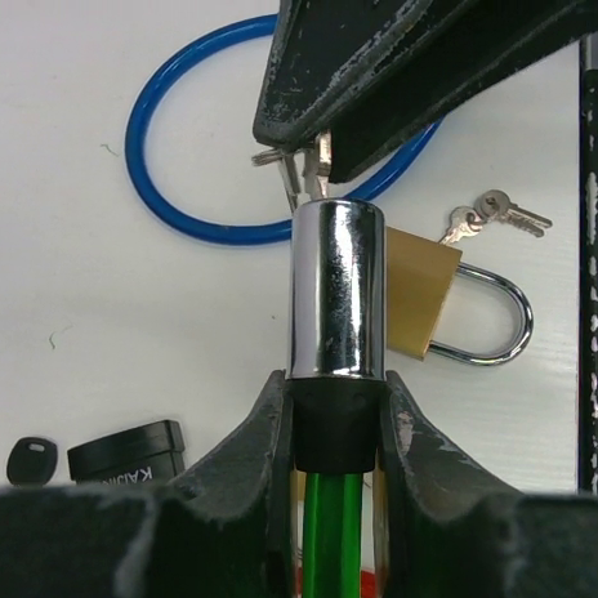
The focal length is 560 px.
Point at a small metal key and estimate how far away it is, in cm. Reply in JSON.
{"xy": [496, 206], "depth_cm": 33.3}
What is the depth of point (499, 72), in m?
0.125
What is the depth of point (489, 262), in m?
0.325
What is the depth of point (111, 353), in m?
0.330
